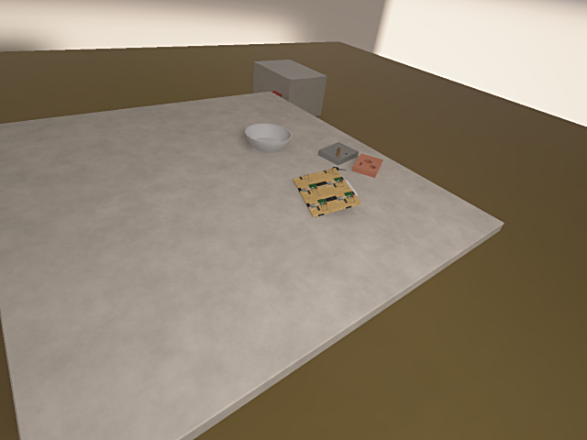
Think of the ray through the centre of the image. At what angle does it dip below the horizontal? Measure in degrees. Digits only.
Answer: 37
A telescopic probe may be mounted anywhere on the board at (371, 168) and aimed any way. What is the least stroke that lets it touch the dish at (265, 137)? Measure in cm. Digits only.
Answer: 21.4
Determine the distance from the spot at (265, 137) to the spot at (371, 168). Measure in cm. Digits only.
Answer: 36.7
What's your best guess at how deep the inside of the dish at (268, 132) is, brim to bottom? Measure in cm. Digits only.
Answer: 3.9
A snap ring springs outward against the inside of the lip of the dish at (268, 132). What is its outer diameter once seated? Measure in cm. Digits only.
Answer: 14.2
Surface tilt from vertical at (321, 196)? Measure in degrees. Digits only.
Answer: 77
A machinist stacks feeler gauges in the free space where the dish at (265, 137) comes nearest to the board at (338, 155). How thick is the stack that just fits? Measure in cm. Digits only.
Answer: 9.6
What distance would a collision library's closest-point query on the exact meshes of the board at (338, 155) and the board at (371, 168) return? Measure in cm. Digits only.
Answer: 1.0
